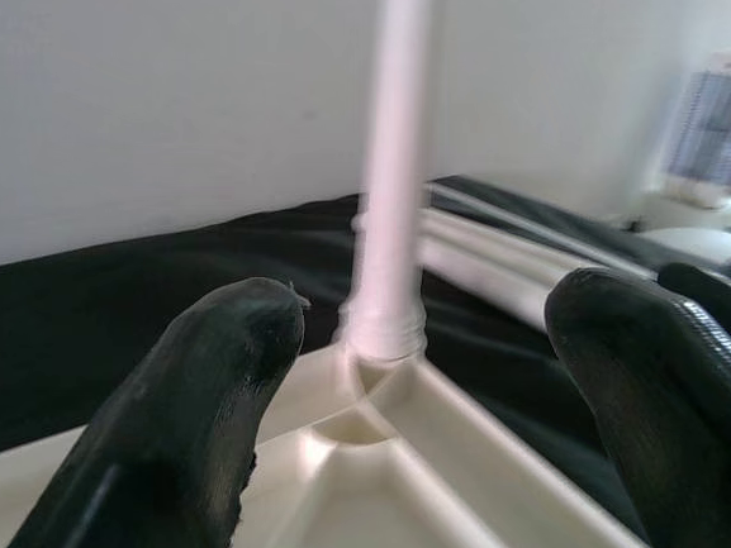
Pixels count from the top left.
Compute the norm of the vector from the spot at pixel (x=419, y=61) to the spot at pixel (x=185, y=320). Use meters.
0.24 meters

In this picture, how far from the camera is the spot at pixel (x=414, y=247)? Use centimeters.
31 centimeters

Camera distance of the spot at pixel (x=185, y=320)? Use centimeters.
7 centimeters

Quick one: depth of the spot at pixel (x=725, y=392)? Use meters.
0.06 meters

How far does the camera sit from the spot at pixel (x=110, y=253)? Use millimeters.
461 millimeters

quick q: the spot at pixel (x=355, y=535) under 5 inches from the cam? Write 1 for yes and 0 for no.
0

